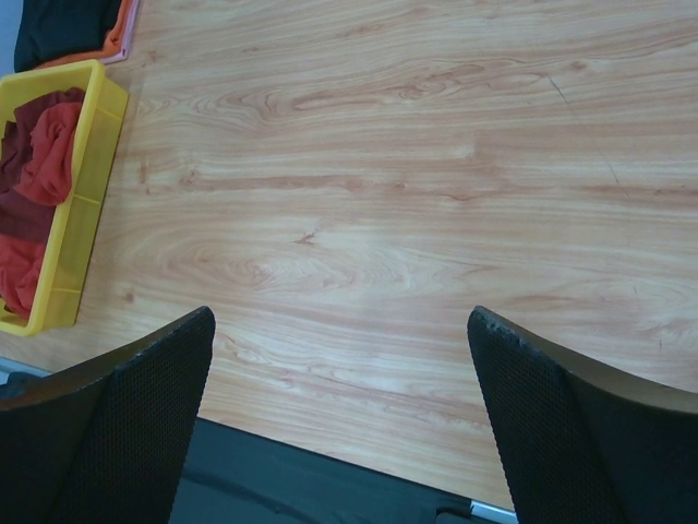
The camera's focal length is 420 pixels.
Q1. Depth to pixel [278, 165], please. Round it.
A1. ~48 centimeters.

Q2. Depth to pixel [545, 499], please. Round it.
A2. ~9 centimeters.

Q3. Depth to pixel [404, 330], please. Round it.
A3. ~38 centimeters.

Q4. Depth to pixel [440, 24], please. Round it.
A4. ~42 centimeters.

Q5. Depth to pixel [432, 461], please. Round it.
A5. ~35 centimeters.

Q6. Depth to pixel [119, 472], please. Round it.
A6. ~9 centimeters.

